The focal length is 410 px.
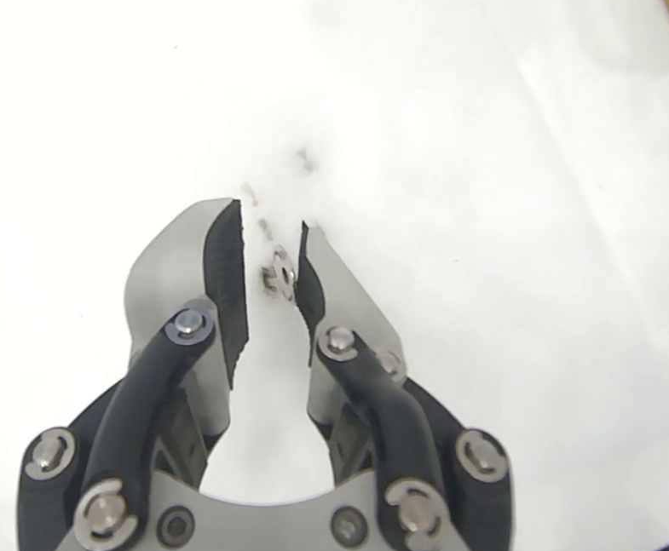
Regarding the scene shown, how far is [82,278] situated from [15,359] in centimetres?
4.9

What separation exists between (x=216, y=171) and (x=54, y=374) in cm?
11.0

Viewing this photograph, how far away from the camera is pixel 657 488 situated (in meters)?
0.170

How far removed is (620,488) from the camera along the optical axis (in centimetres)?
16.8

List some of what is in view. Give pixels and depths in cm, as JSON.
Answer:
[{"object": "key", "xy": [279, 273], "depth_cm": 15.0}]

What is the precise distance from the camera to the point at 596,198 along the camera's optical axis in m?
0.148

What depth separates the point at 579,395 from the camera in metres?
0.161

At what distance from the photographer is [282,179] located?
14.4 cm

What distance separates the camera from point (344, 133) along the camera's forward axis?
14.2cm

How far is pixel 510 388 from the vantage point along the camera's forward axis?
160 millimetres

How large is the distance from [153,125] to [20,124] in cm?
5.6

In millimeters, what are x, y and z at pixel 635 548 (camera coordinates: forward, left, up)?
(175, -119, -108)

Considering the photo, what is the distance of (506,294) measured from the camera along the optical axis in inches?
6.03

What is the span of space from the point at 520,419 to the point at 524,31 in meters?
0.137

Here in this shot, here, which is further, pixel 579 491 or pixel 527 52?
pixel 579 491

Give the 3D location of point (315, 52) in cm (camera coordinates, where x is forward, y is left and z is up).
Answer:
(13.6, 0.6, 7.7)

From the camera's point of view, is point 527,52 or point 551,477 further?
point 551,477
